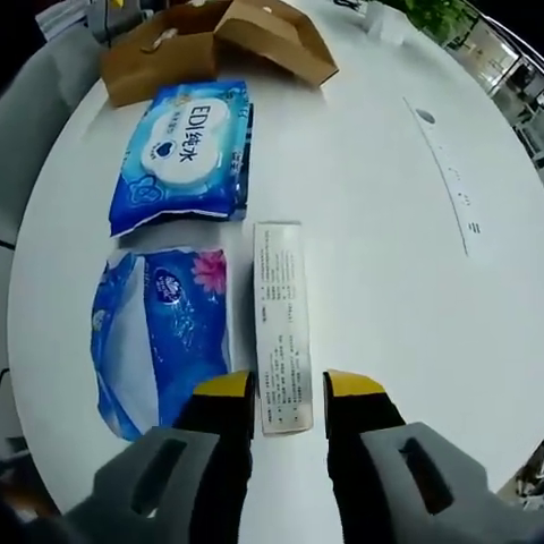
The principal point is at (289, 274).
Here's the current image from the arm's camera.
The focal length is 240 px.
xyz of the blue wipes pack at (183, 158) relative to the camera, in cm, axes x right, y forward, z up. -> (-8.5, 16.4, 8.8)
